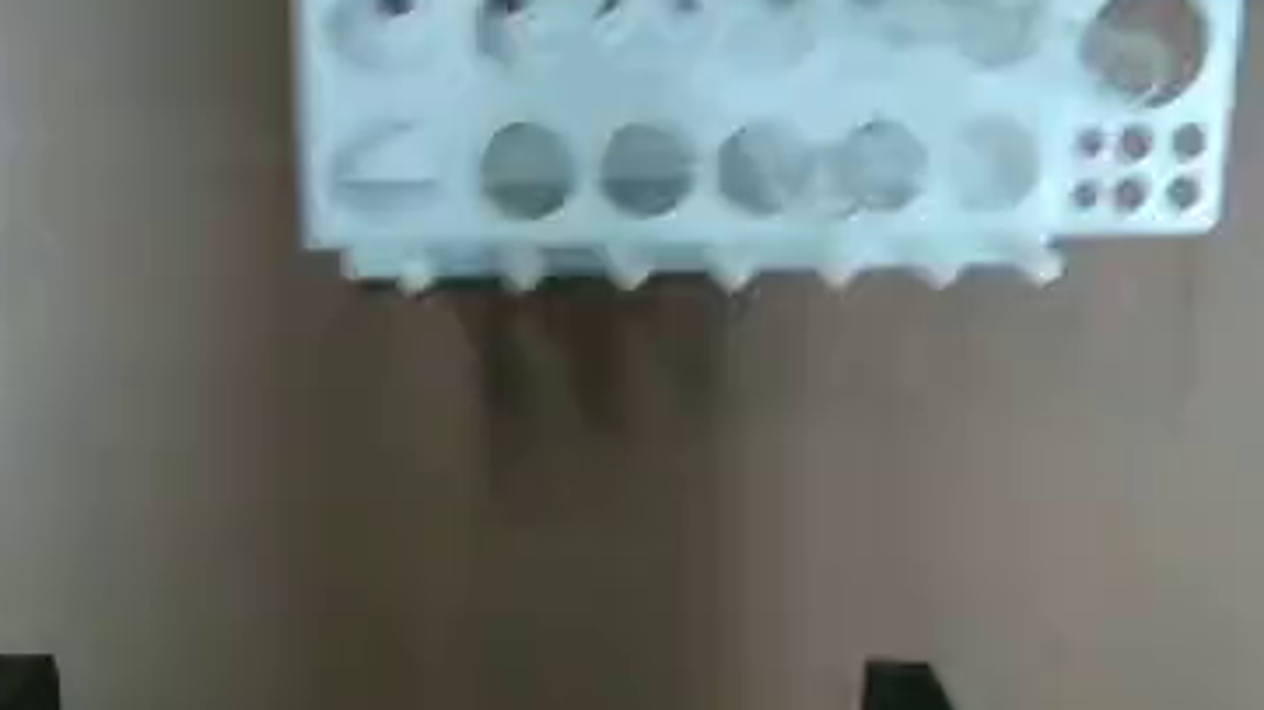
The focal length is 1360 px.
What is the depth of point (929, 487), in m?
0.440
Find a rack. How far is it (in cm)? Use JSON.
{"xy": [768, 99], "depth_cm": 31.2}
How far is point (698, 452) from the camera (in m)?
0.432
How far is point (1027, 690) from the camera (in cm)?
46.0
